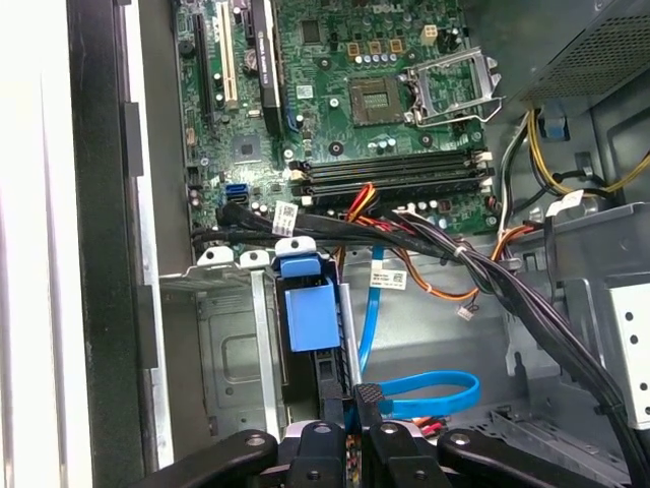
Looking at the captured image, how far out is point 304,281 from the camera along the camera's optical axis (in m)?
0.173

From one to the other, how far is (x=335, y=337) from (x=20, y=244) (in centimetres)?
29.0

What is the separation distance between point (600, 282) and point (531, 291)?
0.116 feet

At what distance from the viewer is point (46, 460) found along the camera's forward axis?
0.300m

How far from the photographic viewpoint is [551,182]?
0.302m

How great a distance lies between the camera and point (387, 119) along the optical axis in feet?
1.083

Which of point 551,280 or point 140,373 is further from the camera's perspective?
point 551,280

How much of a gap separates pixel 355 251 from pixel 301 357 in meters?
0.168

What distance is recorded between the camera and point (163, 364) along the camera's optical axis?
0.507 ft

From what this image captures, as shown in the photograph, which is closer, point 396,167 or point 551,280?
point 551,280

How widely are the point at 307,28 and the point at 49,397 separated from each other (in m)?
0.359

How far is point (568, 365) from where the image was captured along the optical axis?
0.204 metres

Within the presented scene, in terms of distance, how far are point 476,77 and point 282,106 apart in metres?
0.164

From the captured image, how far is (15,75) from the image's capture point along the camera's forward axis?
0.334 meters

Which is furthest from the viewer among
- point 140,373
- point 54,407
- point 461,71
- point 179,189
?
point 461,71

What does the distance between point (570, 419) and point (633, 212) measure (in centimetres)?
15.1

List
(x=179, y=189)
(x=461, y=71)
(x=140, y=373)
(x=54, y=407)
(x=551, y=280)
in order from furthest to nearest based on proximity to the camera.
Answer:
(x=461, y=71), (x=54, y=407), (x=179, y=189), (x=551, y=280), (x=140, y=373)

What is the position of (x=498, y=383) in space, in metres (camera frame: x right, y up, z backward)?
(0.143, -0.110, -0.325)

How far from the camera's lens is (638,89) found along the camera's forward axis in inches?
11.89

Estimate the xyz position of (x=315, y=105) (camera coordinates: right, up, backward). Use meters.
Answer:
(-0.006, 0.117, -0.330)

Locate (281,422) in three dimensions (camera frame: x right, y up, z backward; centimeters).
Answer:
(-1.7, -7.3, -16.9)

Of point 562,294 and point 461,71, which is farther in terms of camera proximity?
point 461,71

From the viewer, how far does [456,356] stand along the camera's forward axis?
328 mm
